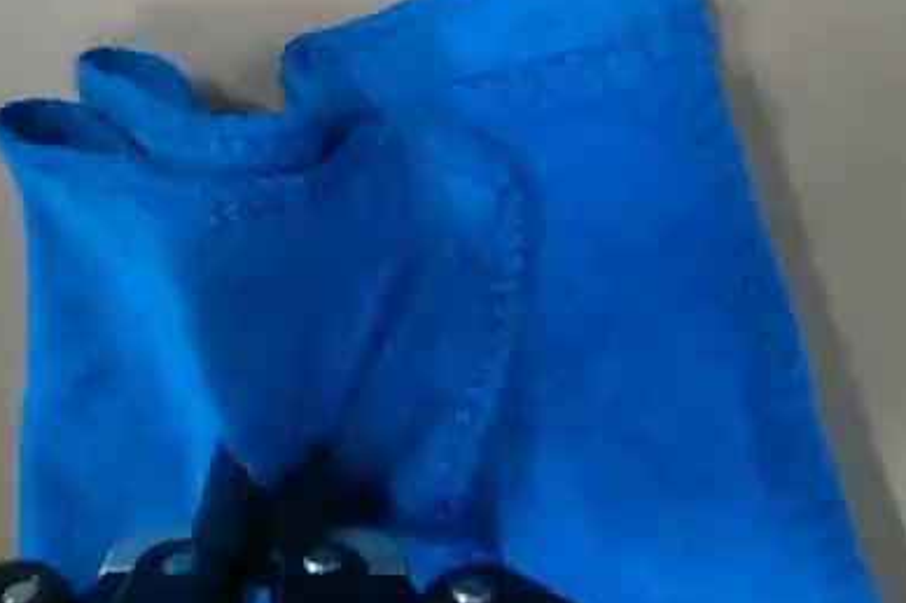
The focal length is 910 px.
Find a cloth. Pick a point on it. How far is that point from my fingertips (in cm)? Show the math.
Where the fingertips would meet: at (275, 484), depth ≈ 15.6 cm
Cloth: at (479, 269), depth ≈ 15.2 cm
Ahead = object depth − fingertip depth = 15.2 − 15.6 = -0.4 cm
Right of the fingertips ≈ 3.4 cm
Down from the fingertips ≈ -3.7 cm
Straight-line distance = √(ahead² + right² + down²) = √((-0.4)² + 3.4² + (-3.7)²) = 5.0 cm
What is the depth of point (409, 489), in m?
0.153
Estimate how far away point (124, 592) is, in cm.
10.3
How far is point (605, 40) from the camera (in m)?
0.146
